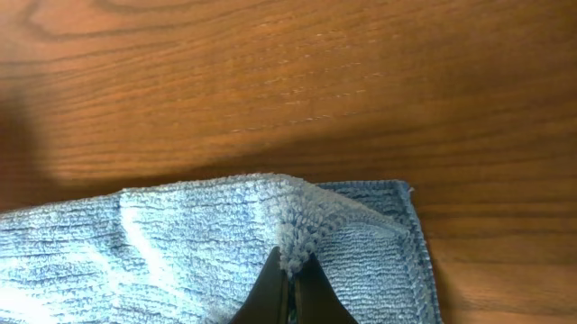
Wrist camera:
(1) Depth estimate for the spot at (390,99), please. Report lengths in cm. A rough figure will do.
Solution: Approximately 13 centimeters.
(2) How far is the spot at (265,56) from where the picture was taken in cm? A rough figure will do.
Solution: Approximately 16 centimeters.
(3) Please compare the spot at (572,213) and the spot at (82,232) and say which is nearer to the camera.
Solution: The spot at (572,213).
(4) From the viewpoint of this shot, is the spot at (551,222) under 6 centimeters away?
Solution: No.
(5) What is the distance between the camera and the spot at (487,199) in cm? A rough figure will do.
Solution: Approximately 11 centimeters.
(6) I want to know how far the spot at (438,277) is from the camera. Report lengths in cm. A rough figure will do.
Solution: Approximately 12 centimeters.
